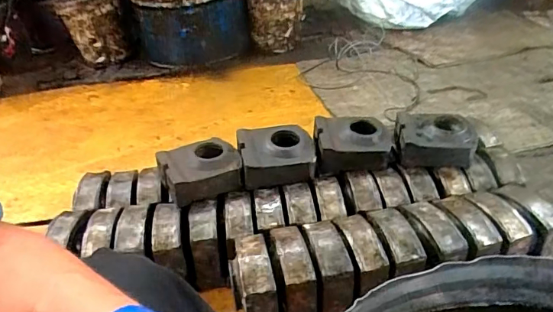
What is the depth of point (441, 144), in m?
1.09
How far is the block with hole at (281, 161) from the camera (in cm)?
111.1
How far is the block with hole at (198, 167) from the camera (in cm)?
107.6
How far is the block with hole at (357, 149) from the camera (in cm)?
111.6
